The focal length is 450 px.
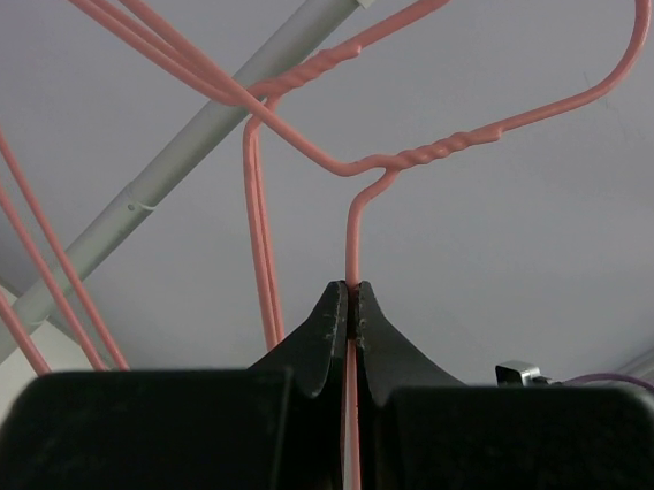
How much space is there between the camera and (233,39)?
532mm

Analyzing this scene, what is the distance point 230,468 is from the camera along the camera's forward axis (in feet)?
0.10

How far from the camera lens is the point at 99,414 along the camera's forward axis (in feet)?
0.11

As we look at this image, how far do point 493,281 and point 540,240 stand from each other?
8.7 centimetres

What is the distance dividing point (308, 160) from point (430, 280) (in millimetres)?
246

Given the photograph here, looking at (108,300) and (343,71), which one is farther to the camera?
(108,300)

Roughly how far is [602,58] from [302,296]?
50.2cm

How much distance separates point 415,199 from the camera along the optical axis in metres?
0.61

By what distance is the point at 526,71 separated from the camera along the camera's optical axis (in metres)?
0.54

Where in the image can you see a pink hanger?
(432, 153)

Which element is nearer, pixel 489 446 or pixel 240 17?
pixel 489 446

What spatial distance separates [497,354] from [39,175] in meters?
0.71

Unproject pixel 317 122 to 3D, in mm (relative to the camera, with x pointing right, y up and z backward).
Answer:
(-12, 156, -569)

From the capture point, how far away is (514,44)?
528 mm

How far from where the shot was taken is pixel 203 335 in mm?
692

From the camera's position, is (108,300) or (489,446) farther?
(108,300)

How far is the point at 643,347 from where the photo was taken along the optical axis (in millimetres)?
690

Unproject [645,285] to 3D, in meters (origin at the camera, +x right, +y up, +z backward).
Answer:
(0.476, -0.061, -0.648)
